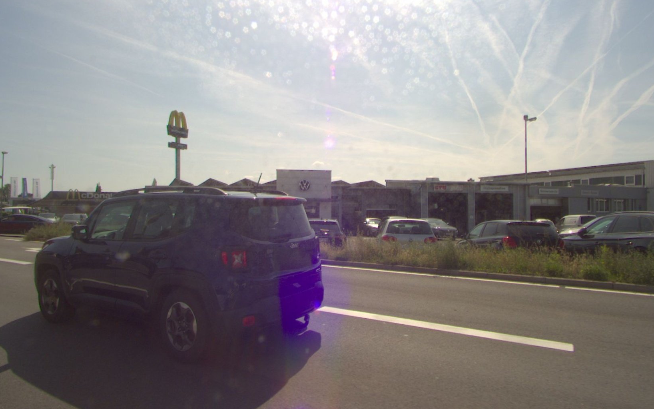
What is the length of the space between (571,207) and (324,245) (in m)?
40.7

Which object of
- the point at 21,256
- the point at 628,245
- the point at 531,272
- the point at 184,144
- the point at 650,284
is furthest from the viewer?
the point at 184,144

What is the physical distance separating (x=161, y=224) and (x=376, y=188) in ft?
101

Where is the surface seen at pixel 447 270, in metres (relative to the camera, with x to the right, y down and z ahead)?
(2.51, 1.32, 8.28)

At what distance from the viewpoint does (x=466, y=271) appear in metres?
8.12

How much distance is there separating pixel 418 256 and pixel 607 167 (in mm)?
51405

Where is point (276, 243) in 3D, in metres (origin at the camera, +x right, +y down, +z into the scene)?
(-0.47, 0.35, 3.64)

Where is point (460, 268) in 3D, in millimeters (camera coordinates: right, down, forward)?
(2819, 1296, 8369)

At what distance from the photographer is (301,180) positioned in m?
31.3

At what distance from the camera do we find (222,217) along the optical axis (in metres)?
3.63

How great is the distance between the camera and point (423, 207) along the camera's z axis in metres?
33.4

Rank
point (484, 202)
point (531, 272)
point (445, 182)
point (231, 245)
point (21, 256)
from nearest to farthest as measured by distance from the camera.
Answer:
point (231, 245) → point (531, 272) → point (21, 256) → point (445, 182) → point (484, 202)

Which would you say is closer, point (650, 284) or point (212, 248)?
point (212, 248)

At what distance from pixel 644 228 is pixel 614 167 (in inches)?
1922

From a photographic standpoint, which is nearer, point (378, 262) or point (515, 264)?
point (515, 264)

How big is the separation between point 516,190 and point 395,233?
2833 cm

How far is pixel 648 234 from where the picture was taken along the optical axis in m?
8.13

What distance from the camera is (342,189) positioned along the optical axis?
1403 inches

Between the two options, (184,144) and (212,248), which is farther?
(184,144)

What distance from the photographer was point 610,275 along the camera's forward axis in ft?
23.6

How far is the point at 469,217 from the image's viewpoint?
3420 cm

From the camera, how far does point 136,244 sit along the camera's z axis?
13.6 feet

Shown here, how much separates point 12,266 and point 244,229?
9747mm
